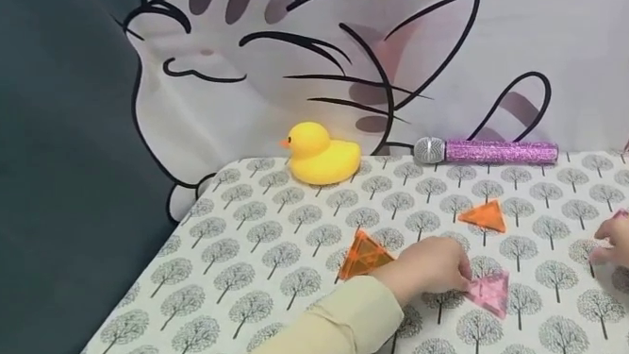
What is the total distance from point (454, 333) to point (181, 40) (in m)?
0.593

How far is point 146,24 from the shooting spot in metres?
0.692

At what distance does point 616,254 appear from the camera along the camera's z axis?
0.415m

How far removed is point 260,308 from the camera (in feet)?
1.797

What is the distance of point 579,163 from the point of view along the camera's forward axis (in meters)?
0.652

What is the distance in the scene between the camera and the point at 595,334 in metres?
0.408

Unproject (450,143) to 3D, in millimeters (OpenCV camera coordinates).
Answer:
(223, -62, 702)

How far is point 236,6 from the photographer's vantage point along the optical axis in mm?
681

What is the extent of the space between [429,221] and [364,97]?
0.258 meters

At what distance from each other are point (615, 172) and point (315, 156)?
19.22 inches

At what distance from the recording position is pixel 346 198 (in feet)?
2.284

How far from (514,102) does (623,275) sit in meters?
0.340

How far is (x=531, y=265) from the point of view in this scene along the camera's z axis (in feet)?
1.644

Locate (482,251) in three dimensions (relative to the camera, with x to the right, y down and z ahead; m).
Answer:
(0.215, 0.108, 0.538)

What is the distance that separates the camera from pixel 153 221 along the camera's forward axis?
66.7 cm

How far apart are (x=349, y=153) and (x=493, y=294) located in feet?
1.176

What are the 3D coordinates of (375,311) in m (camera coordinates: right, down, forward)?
(0.052, 0.128, 0.374)

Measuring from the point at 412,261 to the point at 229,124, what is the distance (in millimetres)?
490
